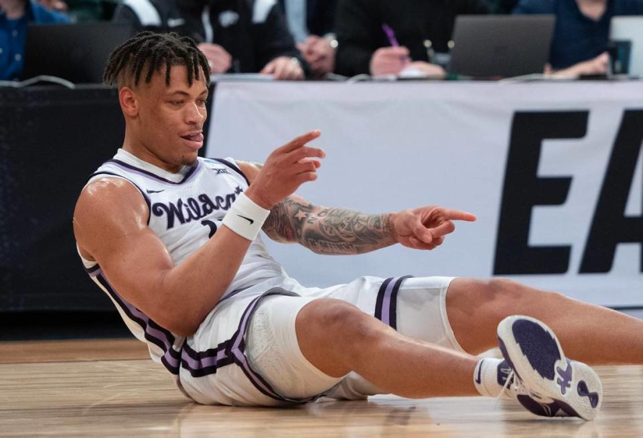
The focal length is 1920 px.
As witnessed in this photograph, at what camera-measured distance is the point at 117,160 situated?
540cm

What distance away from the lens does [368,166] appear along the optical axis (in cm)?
873

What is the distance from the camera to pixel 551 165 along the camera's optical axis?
8.84 metres

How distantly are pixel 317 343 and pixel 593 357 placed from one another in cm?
74

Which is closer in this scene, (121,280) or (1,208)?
(121,280)

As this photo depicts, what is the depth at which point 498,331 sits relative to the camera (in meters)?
3.93

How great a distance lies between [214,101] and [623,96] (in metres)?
1.89

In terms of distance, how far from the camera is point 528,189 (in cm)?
880

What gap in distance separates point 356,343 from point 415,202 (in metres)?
4.39

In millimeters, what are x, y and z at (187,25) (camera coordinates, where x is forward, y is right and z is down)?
(10703, -747, -1083)

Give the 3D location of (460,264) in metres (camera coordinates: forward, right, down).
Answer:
(8.85, 0.64, 0.21)

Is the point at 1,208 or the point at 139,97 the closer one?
the point at 139,97

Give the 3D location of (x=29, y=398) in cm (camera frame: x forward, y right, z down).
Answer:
(561, -86, 52)

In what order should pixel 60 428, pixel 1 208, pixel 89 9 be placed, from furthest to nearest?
pixel 89 9 > pixel 1 208 > pixel 60 428

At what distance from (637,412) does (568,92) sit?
4348mm

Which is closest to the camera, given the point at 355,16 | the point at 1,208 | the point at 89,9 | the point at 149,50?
the point at 149,50

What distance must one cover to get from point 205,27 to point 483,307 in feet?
20.7

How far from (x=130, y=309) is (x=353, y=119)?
12.0 feet

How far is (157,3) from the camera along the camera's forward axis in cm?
1048

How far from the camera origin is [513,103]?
8758mm

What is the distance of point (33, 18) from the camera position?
1077cm

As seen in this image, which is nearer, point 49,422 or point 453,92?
point 49,422

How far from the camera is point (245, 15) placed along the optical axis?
10.9 metres
